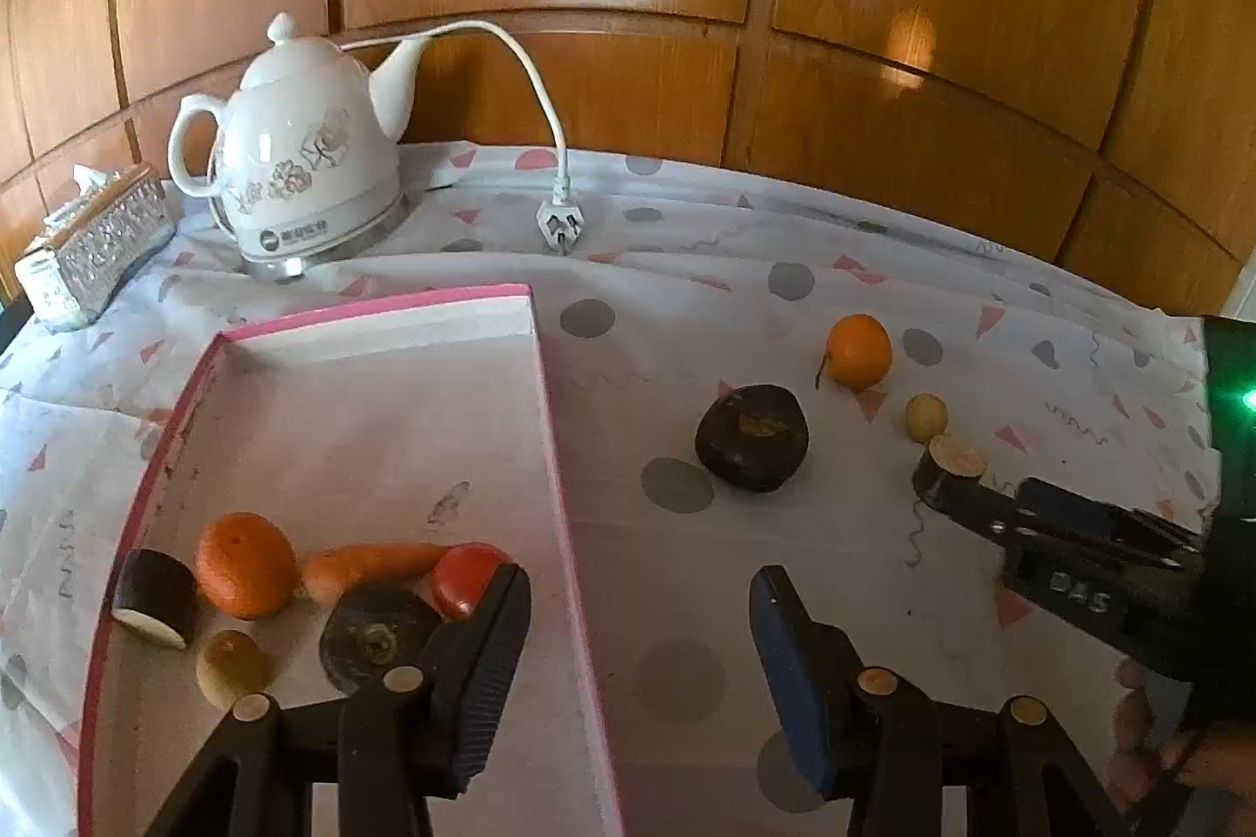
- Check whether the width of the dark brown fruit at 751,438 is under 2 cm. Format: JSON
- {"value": false}
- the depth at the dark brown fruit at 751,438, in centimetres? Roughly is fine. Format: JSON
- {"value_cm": 21}
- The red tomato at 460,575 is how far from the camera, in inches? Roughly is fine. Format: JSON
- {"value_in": 6}
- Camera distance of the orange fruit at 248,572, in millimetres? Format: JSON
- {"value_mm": 139}
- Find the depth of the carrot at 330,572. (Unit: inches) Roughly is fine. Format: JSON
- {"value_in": 6}
